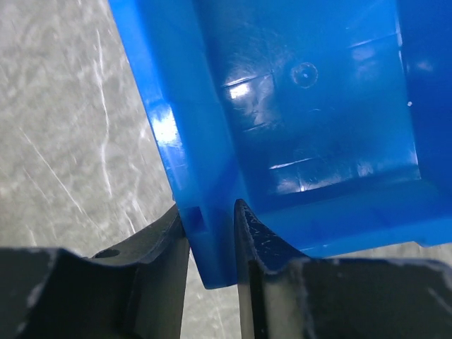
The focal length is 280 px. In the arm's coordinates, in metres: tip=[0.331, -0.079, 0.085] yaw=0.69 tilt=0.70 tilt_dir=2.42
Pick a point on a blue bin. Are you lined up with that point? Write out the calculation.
Blue bin: pixel (306, 109)
Going straight down, the gripper lands at: (214, 204)
Offset right in the image ≈ 0.055 m
Offset up in the image ≈ 0.051 m
Image right, in the arm's axes = (cos(yaw), sin(yaw)) = (cos(0.69), sin(0.69)) = (0.771, 0.637)
Image up, in the arm's axes = (-sin(yaw), cos(yaw)) = (-0.637, 0.771)
Move = offset right × image right + offset up × image up = 0.055 × (0.771, 0.637) + 0.051 × (-0.637, 0.771) = (0.010, 0.074) m
Target = tip + move = (0.331, -0.079) + (0.010, 0.074) = (0.341, -0.005) m
Distance to move = √(0.010² + 0.074²) = 0.075 m
Lined up (within 0.02 m)? 0.075 ≥ 0.02, so no
